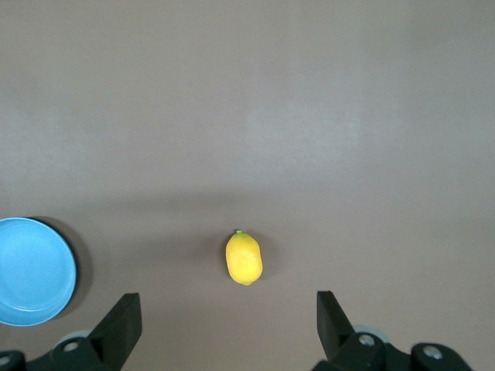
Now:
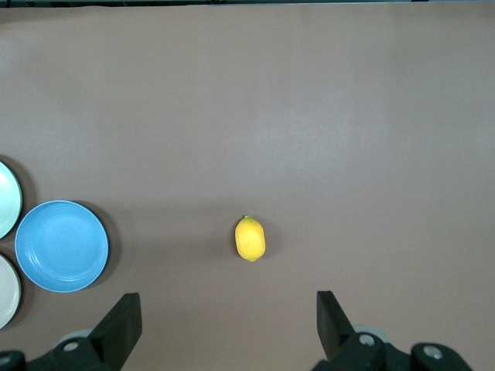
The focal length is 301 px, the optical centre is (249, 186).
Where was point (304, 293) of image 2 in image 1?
[309, 318]
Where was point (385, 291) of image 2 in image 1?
[405, 313]
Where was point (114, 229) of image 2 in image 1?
[84, 249]
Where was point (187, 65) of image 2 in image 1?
[163, 51]
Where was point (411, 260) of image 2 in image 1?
[436, 277]
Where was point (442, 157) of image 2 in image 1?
[472, 154]
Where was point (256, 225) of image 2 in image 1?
[250, 242]
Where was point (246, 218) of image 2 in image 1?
[238, 233]
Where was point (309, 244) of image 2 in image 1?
[314, 261]
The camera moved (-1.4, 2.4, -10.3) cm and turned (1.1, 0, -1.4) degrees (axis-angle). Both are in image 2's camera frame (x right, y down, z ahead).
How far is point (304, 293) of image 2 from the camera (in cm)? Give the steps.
In image 1: (309, 318)
Lens distortion: small
Corrected for the turn = (309, 318) rotated by (-1.1, 0, 1.4) degrees = (306, 326)
Parallax in y = 326 - 293 = 33 px
Pixels from centre = 326 - 186 = 140 px
Depth = (focal length · move down - pixels from centre · move ahead) / parallax = (301 · 2.4 - 140 · (-10.3)) / 33 = (722.4 - (-1442)) / 33 = 2164.4 / 33 = 65.6 cm
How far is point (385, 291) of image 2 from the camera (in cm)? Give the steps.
In image 1: (405, 313)
Lens distortion: small
Corrected for the turn = (405, 313) rotated by (-1.1, 0, 1.4) degrees = (403, 324)
Parallax in y = 324 - 291 = 33 px
Pixels from centre = 324 - 186 = 138 px
Depth = (focal length · move down - pixels from centre · move ahead) / parallax = (301 · 2.4 - 138 · (-10.3)) / 33 = (722.4 - (-1421.4)) / 33 = 2143.8 / 33 = 65.0 cm
